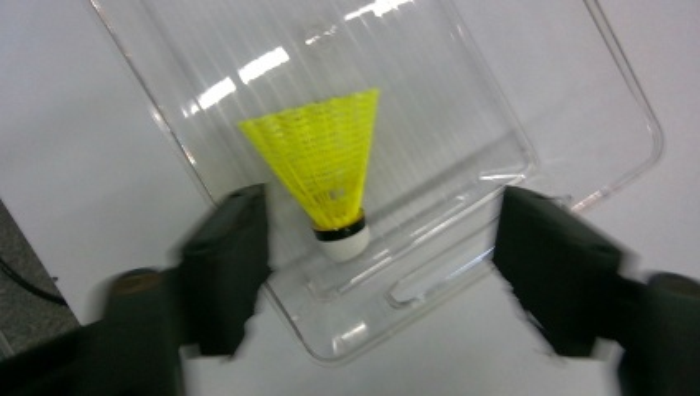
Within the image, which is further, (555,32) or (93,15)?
(555,32)

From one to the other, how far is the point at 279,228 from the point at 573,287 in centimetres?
15.1

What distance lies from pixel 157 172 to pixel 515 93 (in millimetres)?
206

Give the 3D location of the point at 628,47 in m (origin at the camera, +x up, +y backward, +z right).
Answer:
(0.092, -0.216, 0.169)

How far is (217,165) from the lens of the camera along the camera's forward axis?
7.59 inches

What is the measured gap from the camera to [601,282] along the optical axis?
68 millimetres

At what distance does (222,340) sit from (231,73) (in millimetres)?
158

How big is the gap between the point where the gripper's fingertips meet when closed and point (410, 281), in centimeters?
10.5

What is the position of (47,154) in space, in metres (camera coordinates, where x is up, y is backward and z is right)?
(0.023, -0.184, -0.157)

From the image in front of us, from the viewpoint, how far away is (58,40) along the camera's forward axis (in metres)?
0.182

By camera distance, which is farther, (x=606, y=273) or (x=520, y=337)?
(x=520, y=337)

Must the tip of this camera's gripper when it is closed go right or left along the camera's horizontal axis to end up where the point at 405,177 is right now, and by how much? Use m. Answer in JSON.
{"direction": "right", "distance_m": 0.022}

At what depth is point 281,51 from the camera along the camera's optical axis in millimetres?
194

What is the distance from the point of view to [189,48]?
18.9 centimetres

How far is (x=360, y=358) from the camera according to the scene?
206 millimetres

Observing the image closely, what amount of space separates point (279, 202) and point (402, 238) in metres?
0.072

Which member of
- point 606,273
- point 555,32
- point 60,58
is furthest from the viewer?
point 555,32

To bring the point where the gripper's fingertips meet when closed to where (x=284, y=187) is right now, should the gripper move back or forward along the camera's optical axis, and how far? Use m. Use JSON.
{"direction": "forward", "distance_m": 0.083}

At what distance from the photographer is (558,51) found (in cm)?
21.2

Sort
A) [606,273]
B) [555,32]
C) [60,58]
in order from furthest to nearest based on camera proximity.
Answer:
[555,32] > [60,58] > [606,273]

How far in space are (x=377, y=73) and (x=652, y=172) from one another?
0.182 meters

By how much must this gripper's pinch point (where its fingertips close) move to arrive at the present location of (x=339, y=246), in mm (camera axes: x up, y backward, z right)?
(-16, -59, -15)

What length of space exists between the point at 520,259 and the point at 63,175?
216 millimetres

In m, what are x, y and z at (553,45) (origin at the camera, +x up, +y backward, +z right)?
(0.091, -0.211, 0.121)

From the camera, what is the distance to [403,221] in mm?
205

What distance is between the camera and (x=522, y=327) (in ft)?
0.704
